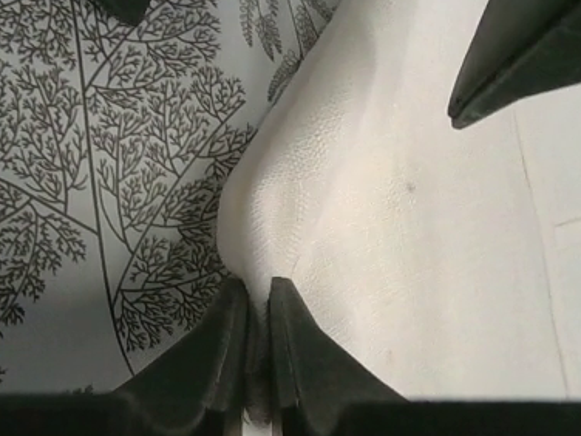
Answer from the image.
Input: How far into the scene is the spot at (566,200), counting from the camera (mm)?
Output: 250 millimetres.
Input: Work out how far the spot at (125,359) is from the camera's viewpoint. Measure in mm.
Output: 148 millimetres.
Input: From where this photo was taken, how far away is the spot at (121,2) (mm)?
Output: 135 millimetres.
